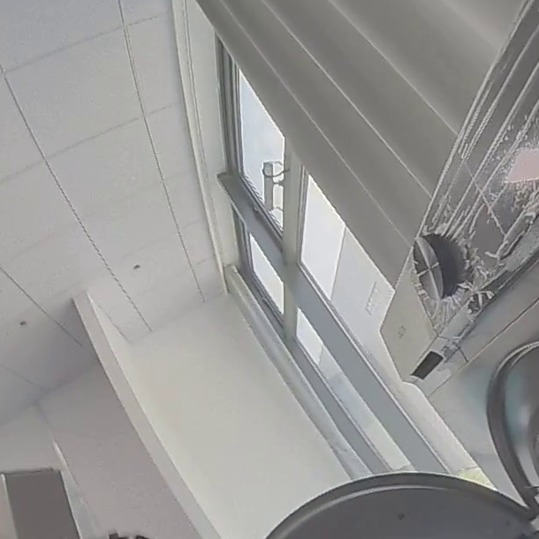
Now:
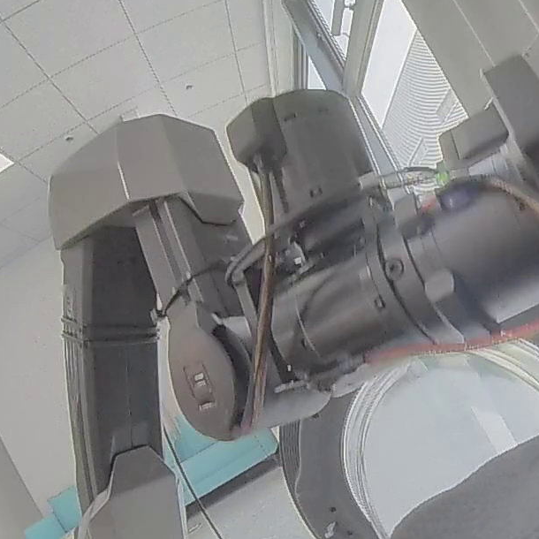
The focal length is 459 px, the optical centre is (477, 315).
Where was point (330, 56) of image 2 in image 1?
[269, 228]
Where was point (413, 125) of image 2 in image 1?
[358, 297]
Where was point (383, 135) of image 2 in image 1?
[332, 306]
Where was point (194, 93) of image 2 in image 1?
[143, 271]
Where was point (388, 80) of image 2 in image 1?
[329, 251]
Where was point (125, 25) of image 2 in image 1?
[69, 212]
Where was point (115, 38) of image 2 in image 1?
[60, 225]
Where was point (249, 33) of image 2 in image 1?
[190, 211]
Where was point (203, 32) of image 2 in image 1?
[145, 214]
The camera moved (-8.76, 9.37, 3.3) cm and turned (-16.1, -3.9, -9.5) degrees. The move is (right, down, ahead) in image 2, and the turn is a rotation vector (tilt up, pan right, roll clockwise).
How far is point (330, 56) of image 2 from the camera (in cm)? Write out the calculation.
In image 1: (269, 228)
Lens distortion: too large to triangulate
Depth by eye ≈ 264.2 cm
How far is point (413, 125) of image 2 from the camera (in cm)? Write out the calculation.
In image 1: (358, 297)
Lens distortion: too large to triangulate
Depth by eye ≈ 238.5 cm
